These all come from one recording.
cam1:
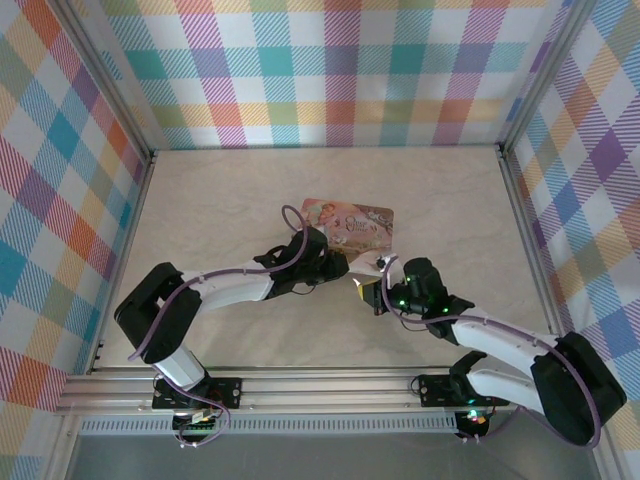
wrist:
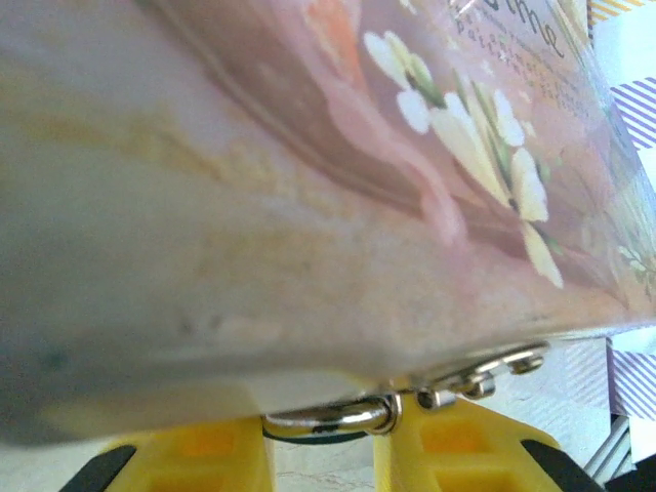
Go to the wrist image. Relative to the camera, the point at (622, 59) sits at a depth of 0.51 metres.
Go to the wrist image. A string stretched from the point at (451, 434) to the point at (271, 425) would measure 0.03 metres.
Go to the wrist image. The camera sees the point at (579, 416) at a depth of 0.42 metres.
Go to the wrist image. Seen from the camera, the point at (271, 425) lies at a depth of 0.07 metres.
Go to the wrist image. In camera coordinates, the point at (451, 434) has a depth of 0.07 metres.
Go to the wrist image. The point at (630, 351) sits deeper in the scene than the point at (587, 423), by 0.09 metres.
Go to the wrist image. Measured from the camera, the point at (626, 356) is 0.53 metres away.
